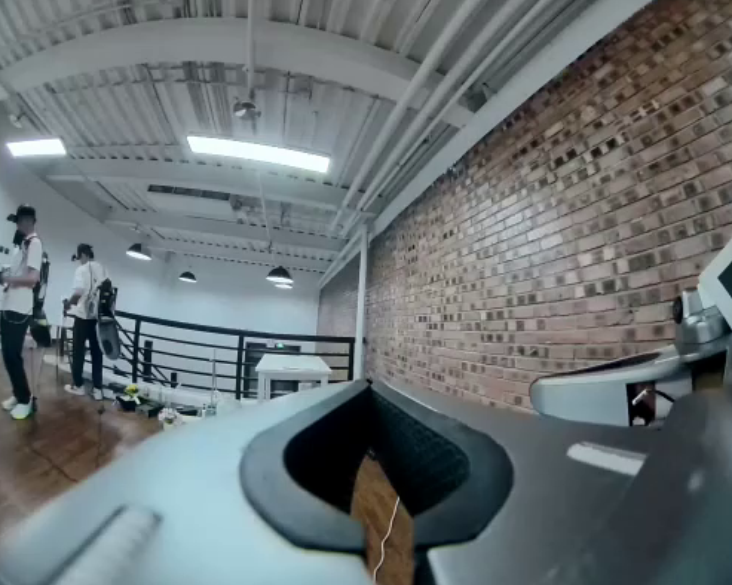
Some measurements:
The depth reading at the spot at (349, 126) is 1.9 m.
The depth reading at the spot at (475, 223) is 1.3 m.
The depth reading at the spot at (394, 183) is 2.7 m.
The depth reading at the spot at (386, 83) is 1.1 m.
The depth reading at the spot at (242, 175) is 2.5 m.
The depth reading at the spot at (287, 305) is 6.3 m.
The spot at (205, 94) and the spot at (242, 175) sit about 1.2 m from each other.
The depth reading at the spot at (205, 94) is 1.3 m.
